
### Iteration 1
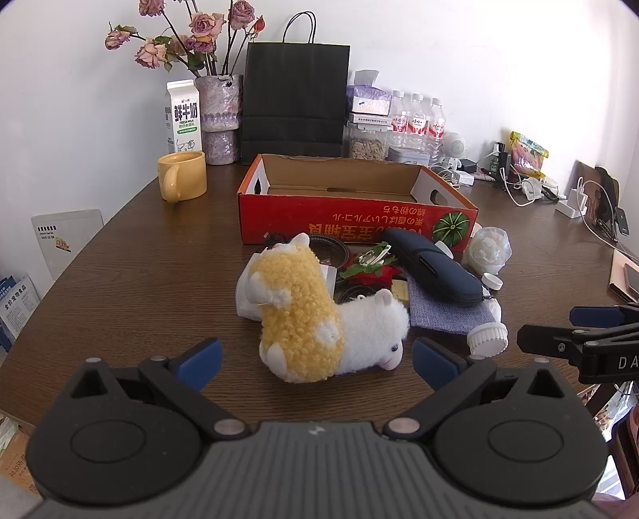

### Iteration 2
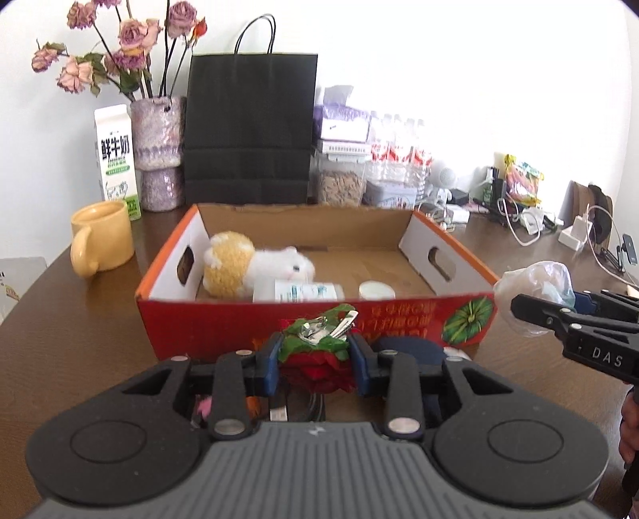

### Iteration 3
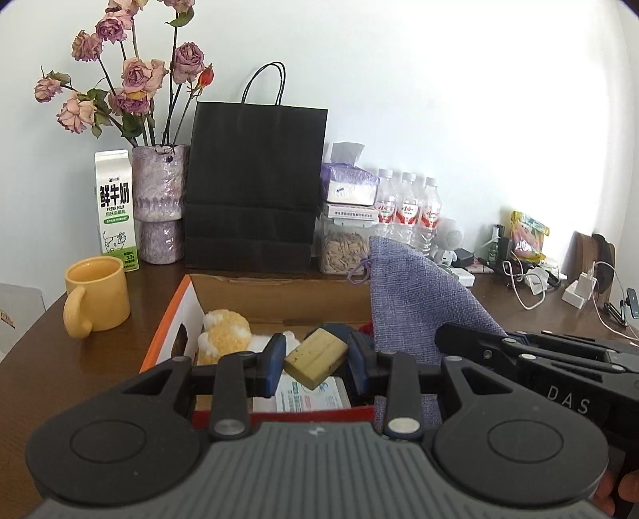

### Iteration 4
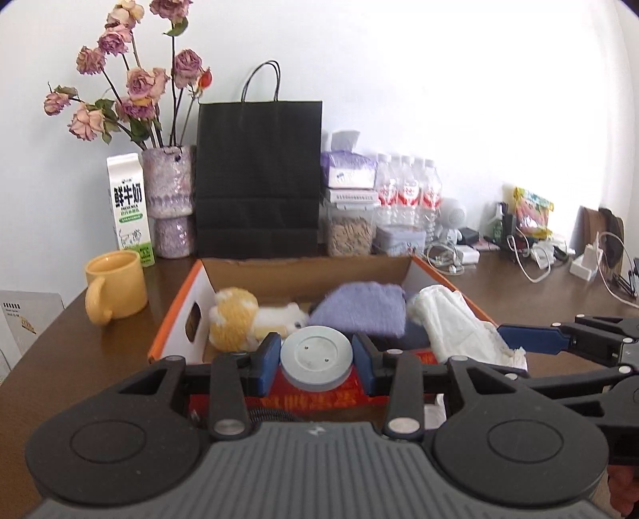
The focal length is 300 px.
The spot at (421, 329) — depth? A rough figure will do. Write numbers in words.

Three hundred three millimetres.

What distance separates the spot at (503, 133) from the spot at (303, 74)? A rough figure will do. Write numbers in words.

Five hundred ninety-three millimetres.

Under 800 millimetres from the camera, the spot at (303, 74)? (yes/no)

Yes.

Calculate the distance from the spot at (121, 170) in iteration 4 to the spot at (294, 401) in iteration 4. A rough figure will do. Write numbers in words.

Five hundred twenty-six millimetres.

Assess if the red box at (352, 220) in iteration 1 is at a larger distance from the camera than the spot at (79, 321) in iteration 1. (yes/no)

Yes.

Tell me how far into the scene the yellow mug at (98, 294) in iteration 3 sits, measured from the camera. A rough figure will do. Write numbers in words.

Three hundred nine millimetres.

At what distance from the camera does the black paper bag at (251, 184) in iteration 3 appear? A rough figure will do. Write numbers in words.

Five hundred thirty-five millimetres.

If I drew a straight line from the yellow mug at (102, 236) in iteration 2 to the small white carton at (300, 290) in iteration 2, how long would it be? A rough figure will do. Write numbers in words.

Two hundred eighty-seven millimetres.

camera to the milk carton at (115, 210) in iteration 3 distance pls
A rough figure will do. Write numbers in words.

Four hundred fifty millimetres.

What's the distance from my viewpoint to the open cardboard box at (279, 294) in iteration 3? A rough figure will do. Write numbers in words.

Four hundred four millimetres.

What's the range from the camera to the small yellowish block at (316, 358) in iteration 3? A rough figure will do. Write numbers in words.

One hundred thirty-four millimetres.

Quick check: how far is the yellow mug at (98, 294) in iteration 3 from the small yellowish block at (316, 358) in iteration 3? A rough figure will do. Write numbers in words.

Three hundred thirty-three millimetres.

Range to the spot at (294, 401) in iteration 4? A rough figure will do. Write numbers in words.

Two hundred thirty-five millimetres.

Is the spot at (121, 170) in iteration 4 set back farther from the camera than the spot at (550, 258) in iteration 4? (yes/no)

No.

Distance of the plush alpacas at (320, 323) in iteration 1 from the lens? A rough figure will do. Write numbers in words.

One hundred ninety-nine millimetres.

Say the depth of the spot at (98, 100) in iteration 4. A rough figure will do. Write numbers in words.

Four hundred eleven millimetres.

